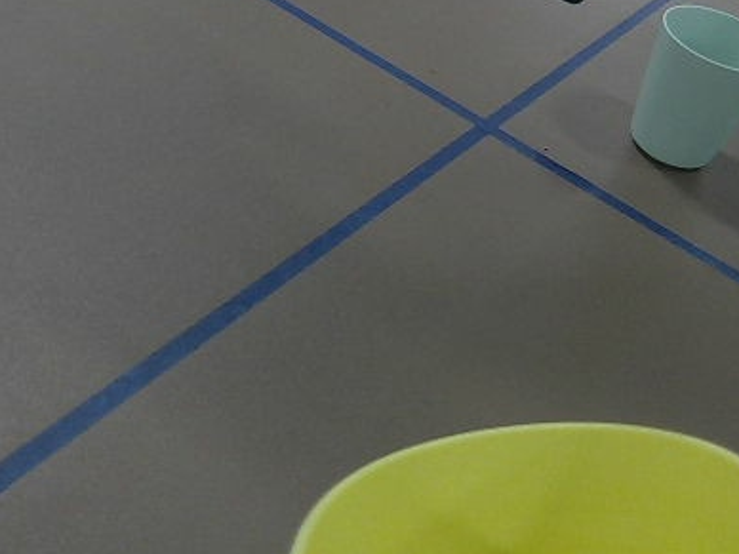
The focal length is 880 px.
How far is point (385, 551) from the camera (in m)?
0.144
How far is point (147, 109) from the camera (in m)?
0.470
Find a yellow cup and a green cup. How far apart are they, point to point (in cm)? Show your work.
Yellow cup: pixel (574, 534), depth: about 16.1 cm
Green cup: pixel (732, 48), depth: about 56.7 cm
Difference across the image: about 21.1 cm
Depth difference = 56.7 - 16.1 = 40.6 cm
Straight-line distance = sqrt(difference across the image^2 + depth difference^2) = sqrt(21.1^2 + 40.6^2) = 45.8 cm
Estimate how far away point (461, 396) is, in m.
0.382
